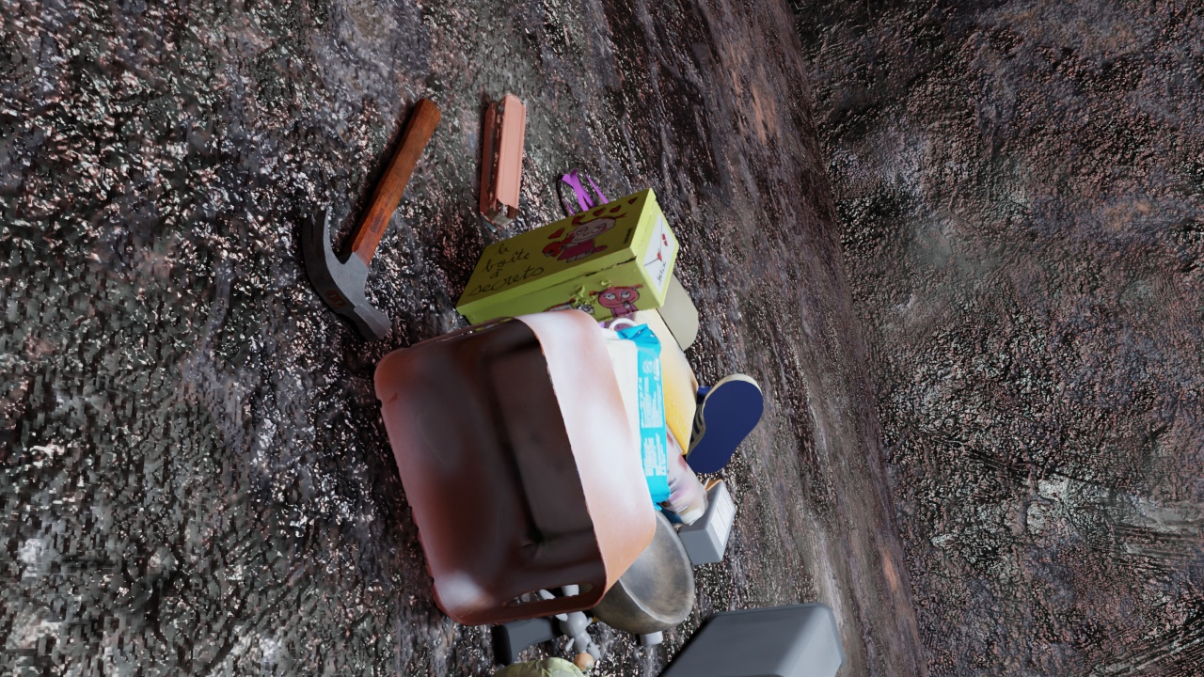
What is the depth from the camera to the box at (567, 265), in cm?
93.1
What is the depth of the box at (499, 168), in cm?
104.7
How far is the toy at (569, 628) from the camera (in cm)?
90.3
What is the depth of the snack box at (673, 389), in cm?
122.6
